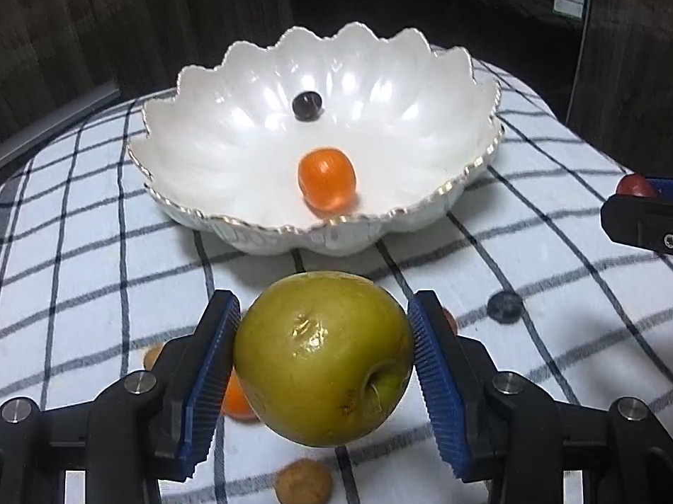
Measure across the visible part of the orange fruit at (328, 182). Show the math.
Actual size ≈ 3.9 cm
Edge pixels: (299, 189), (355, 176)
Size in the image = √((355 - 299)² + (189 - 176)²) = 57 px
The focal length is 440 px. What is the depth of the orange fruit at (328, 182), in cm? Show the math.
Depth = focal length × actual size / size in the image = 440 × 3.9 / 57 = 30.1 cm
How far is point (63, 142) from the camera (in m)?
0.45
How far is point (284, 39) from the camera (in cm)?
43.4
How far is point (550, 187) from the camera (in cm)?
31.3
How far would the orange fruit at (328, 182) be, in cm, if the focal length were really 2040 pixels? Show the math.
Depth = focal length × actual size / size in the image = 2040 × 3.9 / 57 = 139.6 cm
